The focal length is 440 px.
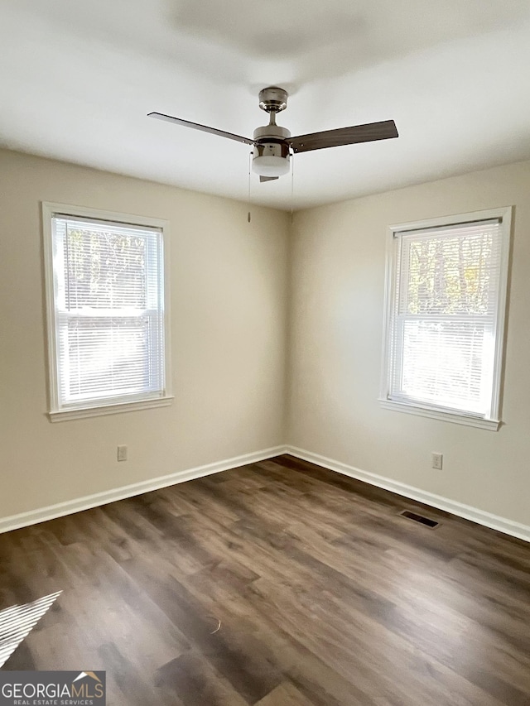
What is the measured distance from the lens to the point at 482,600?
7.58 feet

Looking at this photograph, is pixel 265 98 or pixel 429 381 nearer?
pixel 265 98

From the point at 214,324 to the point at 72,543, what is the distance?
2040 mm

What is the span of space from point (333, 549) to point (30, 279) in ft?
8.79

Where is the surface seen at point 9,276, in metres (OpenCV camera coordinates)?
(-1.68, -0.50, 2.89)

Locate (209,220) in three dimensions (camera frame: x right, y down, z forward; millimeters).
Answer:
(-491, -1165, 3855)

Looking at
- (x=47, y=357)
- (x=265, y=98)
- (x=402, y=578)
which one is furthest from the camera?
(x=47, y=357)

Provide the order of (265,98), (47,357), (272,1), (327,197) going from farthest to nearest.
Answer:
(327,197), (47,357), (265,98), (272,1)

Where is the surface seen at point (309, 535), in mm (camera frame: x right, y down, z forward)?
(299, 1236, 2961)

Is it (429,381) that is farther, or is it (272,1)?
(429,381)

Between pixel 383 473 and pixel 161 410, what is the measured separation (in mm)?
1985

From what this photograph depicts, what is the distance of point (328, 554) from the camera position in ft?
8.99

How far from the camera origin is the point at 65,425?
320cm

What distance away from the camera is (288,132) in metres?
2.00

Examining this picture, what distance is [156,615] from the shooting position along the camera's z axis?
216 cm

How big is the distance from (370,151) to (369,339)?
1626 millimetres

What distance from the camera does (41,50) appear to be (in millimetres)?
1725

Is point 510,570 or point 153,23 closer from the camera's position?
point 153,23

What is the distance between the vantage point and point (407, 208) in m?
3.52

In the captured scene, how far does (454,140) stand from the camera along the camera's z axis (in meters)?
2.54

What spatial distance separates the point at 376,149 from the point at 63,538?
10.4 feet

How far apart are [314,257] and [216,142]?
1.87 m

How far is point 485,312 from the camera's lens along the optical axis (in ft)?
10.2
